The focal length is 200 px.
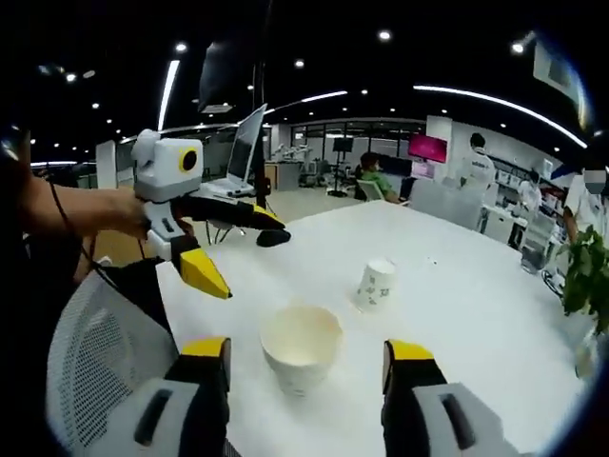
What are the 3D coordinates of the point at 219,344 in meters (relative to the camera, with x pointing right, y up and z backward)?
(-0.044, -0.051, -0.088)

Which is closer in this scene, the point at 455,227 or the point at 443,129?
the point at 455,227

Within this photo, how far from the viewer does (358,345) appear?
267 millimetres

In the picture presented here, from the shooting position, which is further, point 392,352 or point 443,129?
point 443,129

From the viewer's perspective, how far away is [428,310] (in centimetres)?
32.3

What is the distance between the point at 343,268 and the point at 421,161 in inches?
118.06

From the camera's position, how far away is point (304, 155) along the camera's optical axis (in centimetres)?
487.2

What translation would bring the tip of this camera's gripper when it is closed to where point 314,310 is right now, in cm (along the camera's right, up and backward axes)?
(-0.2, -1.0, -6.3)

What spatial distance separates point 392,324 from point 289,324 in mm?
214

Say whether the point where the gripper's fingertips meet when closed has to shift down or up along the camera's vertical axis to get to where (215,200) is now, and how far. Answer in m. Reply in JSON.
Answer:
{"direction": "up", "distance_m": 0.111}

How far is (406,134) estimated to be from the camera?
421.3 cm

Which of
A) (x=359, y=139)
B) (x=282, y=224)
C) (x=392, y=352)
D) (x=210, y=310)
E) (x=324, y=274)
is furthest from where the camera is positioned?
(x=359, y=139)

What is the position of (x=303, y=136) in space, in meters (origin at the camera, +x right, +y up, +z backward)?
(-0.049, 3.073, -5.104)

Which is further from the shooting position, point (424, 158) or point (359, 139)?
point (359, 139)

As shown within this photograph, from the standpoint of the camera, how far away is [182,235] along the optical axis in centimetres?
15.0

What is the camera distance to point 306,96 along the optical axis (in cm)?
386.2

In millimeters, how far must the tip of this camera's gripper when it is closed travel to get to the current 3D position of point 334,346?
42

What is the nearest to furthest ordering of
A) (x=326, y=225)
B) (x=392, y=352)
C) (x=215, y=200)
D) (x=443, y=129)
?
(x=392, y=352) → (x=215, y=200) → (x=326, y=225) → (x=443, y=129)

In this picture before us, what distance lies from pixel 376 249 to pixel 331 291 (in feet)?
0.797

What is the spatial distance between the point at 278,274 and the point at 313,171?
498.7 centimetres

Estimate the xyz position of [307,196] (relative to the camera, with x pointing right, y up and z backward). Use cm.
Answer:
(6.7, 107.1, -436.3)

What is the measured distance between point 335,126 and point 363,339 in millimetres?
5736

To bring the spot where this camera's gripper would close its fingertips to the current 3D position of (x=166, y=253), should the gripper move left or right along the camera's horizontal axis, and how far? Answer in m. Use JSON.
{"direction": "left", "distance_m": 0.124}

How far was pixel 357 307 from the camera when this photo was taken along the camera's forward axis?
0.342 meters

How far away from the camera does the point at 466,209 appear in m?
0.834

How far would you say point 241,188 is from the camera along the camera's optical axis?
519mm

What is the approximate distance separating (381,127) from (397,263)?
5.426 meters
